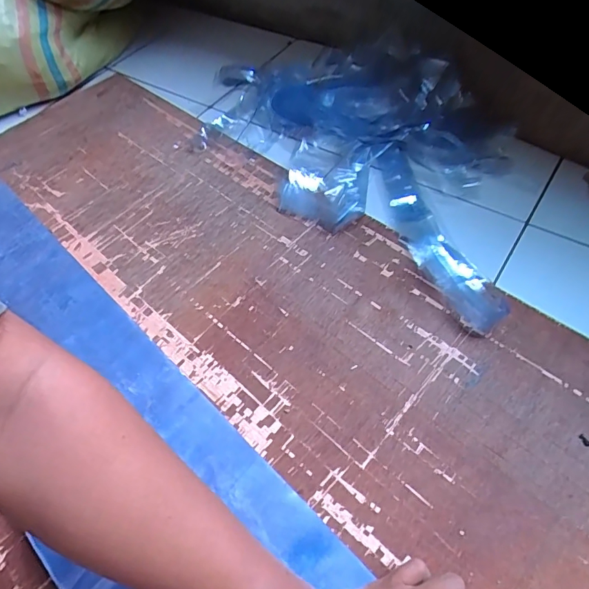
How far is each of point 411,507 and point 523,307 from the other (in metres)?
0.274

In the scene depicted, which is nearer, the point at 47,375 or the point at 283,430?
the point at 47,375

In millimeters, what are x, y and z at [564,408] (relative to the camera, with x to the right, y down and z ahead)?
(283, 120, 448)

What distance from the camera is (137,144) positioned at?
30.39 inches

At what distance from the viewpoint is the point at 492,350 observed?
491mm

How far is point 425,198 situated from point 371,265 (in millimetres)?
172

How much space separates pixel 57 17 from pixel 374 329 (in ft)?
2.996

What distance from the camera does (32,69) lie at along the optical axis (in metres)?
0.843

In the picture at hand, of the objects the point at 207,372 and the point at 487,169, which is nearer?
the point at 207,372

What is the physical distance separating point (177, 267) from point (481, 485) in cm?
44.9

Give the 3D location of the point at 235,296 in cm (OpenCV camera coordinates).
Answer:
(-7.8, 0.3, 56.3)

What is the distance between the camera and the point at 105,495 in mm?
248

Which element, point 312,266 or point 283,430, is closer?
point 283,430

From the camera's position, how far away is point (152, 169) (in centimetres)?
73.6

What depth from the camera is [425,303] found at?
1.769 ft

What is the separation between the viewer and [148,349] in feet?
1.657

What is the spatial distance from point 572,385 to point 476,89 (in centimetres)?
46.9

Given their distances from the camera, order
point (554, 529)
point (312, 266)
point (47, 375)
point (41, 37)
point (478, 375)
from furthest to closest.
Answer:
point (41, 37)
point (312, 266)
point (478, 375)
point (554, 529)
point (47, 375)

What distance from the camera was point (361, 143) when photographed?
676 mm

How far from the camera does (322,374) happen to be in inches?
19.31

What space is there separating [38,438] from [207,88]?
2.870 feet

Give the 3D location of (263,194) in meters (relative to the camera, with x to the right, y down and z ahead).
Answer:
(-0.048, -0.156, 0.670)

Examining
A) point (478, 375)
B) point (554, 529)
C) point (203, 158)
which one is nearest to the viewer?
point (554, 529)
